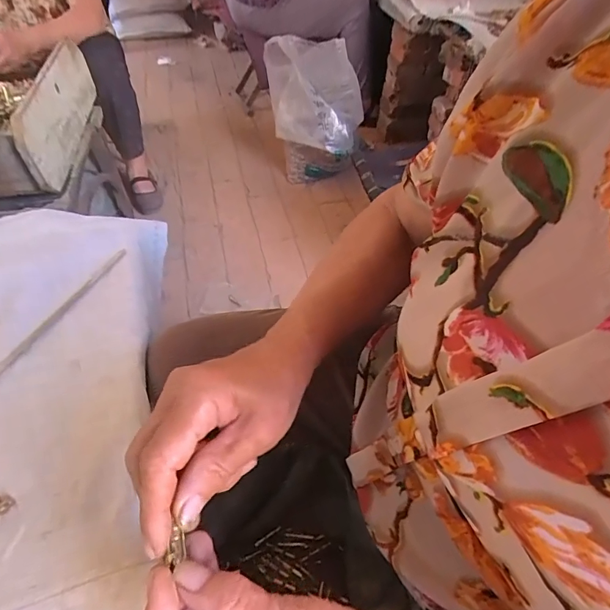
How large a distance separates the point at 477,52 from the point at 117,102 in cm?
103.9

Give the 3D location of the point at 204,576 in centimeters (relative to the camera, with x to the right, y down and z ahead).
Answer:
(-4.9, 13.3, 20.6)

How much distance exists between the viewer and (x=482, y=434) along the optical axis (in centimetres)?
19.8

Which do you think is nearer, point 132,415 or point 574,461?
point 574,461

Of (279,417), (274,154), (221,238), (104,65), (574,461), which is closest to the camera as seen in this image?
(574,461)

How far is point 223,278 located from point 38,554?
38.48 inches

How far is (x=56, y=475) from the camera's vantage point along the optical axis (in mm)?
332

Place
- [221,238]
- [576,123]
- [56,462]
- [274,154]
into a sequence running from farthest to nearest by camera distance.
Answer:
[274,154] → [221,238] → [56,462] → [576,123]

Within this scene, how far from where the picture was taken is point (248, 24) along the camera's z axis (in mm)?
1558

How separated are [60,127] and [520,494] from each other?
99.9cm

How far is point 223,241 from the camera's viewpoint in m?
1.38

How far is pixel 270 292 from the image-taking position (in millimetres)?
1213

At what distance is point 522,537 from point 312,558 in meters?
0.42

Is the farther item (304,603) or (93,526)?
(93,526)

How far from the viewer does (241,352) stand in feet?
0.90

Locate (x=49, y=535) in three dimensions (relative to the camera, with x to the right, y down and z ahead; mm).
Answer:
(-185, 166, 303)

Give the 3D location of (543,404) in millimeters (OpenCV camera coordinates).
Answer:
(102, 43, 180)

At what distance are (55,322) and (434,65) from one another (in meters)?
1.51

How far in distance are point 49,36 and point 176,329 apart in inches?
42.07

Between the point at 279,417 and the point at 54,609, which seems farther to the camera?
the point at 54,609

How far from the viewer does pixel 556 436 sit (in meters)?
0.18

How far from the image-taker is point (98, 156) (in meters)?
1.13

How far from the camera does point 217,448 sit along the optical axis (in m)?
0.23
